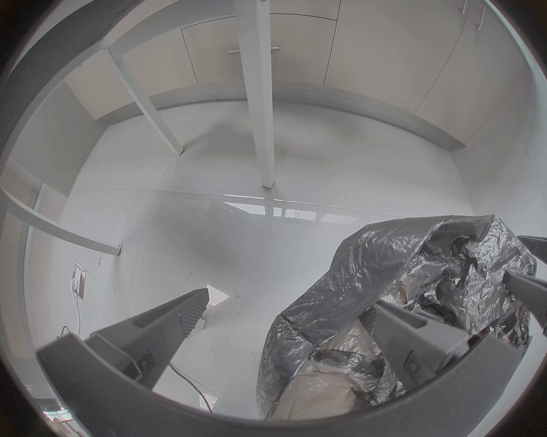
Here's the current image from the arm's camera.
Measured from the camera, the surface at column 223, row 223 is 35.5 cm away.
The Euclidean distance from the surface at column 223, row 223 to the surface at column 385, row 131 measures 70.2 cm.
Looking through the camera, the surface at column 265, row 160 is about 28.6 cm away.
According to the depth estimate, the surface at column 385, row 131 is 48.3 cm from the camera.
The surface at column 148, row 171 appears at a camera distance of 41.9 cm.
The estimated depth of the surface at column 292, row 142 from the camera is 44.2 cm.
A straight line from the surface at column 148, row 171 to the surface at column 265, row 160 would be 43.5 cm long.
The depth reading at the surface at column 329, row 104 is 50.1 cm.
